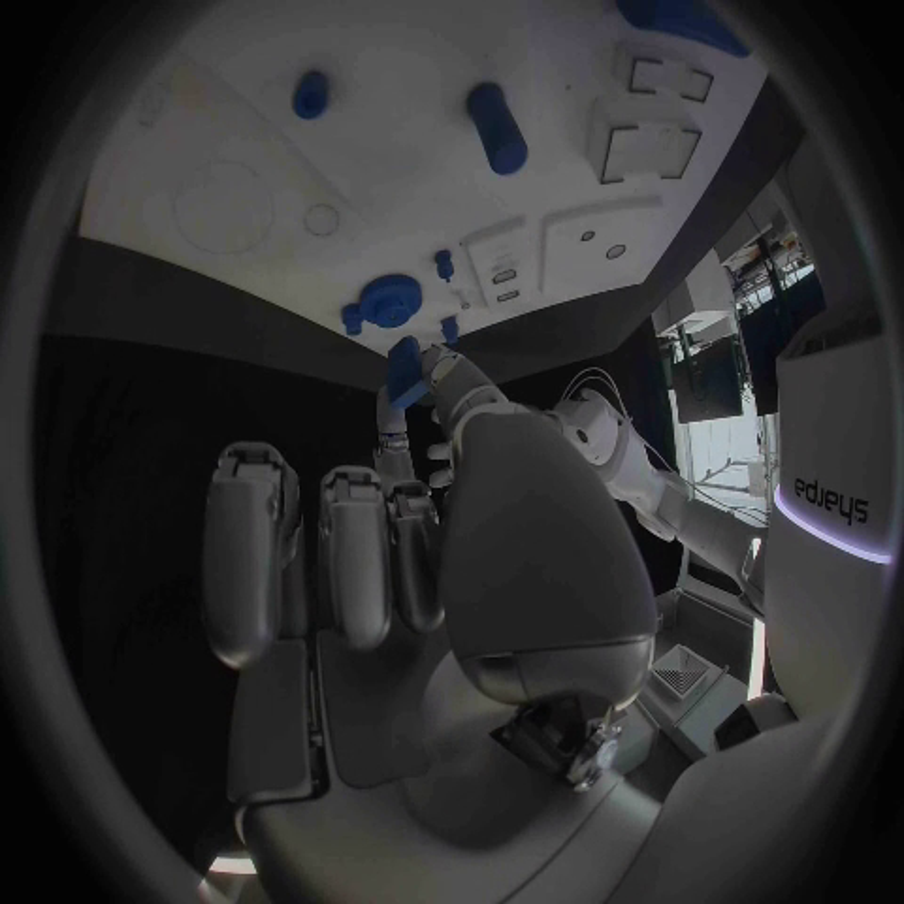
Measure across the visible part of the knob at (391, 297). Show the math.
Real span ≈ 5.4 cm
Endpoints: (369, 321), (412, 277)
Span in the image = √((412 − 369)² + (321 − 277)²) = 62 px
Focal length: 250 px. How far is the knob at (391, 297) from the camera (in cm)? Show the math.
Distance = focal length × real span / span in the image = 250 × 5.4 / 62 = 21.8 cm
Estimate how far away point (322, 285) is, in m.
0.18
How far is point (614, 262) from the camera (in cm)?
20.9
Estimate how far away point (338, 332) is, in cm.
25.3
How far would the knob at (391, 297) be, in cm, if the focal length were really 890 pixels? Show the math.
Distance = focal length × real span / span in the image = 890 × 5.4 / 62 = 77.5 cm
